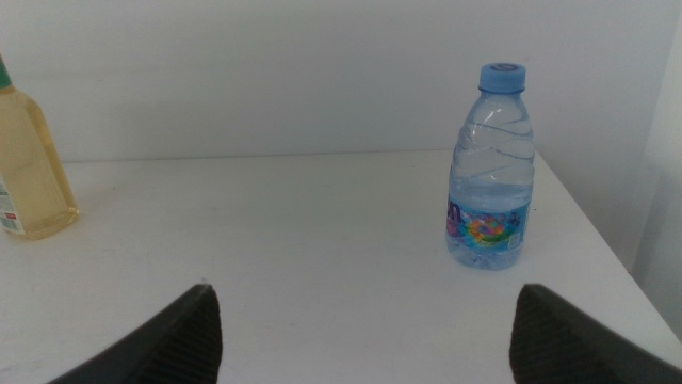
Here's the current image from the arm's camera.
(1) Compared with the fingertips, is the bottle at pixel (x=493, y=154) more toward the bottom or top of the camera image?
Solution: The bottle at pixel (x=493, y=154) is nearer the top of the camera image than the fingertips.
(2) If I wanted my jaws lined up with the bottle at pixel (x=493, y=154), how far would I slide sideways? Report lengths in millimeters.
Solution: 105mm to the right, approximately.
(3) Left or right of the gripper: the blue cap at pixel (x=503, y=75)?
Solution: Right, that's it.
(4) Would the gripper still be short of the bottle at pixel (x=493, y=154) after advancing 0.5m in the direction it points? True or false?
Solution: false
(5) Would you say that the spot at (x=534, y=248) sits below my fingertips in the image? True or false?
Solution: False.
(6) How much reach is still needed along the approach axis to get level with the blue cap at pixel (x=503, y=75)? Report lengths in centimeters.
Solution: 23.8cm from the fingertips.
